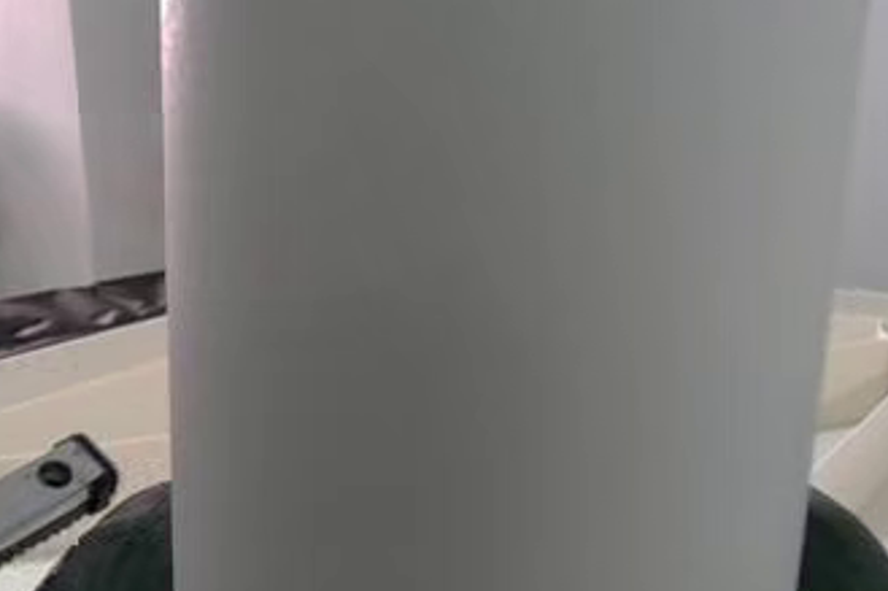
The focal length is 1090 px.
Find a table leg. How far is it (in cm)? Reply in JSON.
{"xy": [527, 419], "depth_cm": 5.6}
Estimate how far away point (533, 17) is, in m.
0.054
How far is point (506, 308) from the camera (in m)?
0.055
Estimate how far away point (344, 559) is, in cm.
5.7
